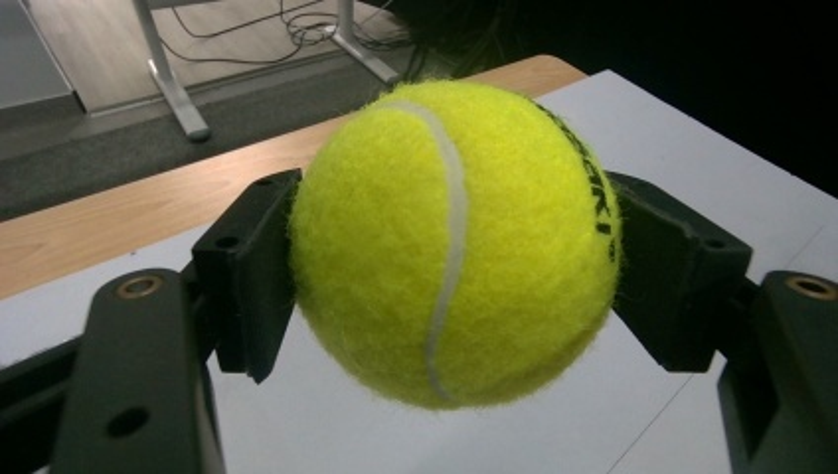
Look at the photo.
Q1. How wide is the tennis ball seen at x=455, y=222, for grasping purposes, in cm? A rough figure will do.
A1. 7 centimeters.

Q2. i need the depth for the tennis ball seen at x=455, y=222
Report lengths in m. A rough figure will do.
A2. 0.07 meters.

